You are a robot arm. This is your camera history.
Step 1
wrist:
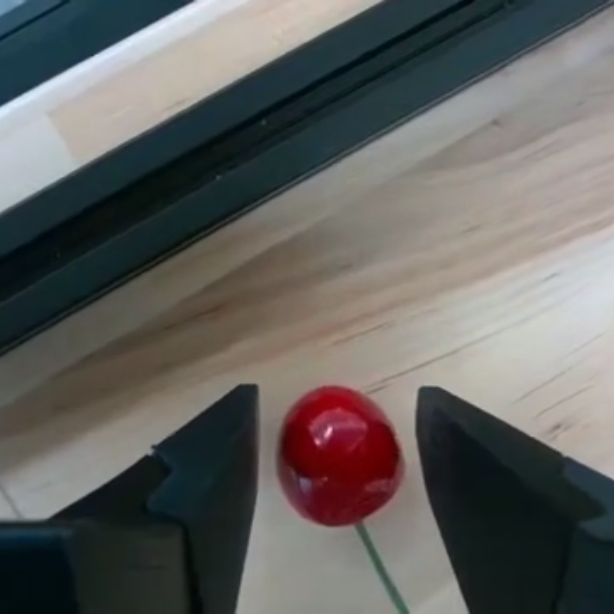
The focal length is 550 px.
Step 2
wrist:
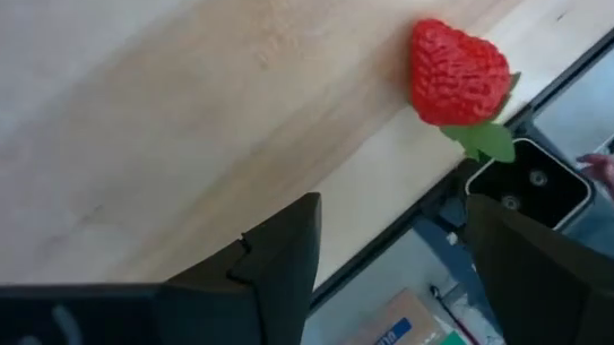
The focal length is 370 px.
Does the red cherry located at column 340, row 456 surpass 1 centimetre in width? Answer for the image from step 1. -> yes
